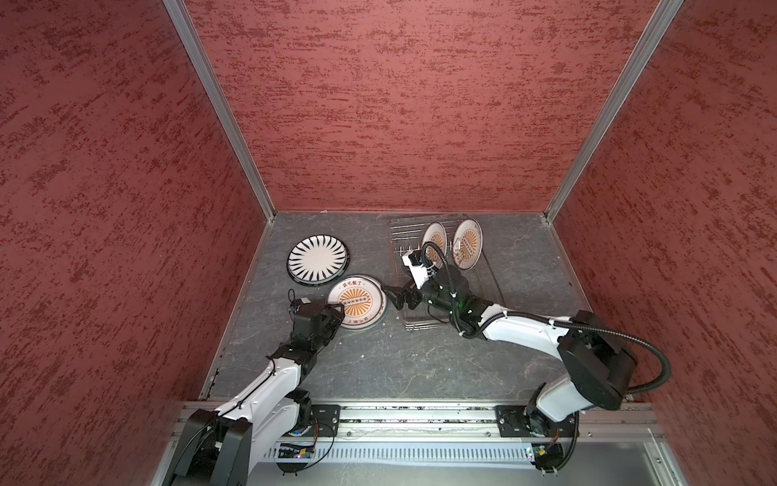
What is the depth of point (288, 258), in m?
1.050
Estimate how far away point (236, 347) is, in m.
0.879
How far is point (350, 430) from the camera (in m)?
0.740
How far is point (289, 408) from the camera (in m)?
0.618
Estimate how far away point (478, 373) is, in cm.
83.6
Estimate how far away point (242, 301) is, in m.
1.018
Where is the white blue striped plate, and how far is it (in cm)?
(315, 259), 106.1 cm
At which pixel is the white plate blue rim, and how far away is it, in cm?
(468, 239), 103.7 cm
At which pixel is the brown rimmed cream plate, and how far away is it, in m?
(314, 265), 1.040 m
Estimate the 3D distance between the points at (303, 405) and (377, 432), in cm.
21.0
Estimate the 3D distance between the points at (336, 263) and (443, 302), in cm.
48.2
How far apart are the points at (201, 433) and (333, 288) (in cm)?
56.5
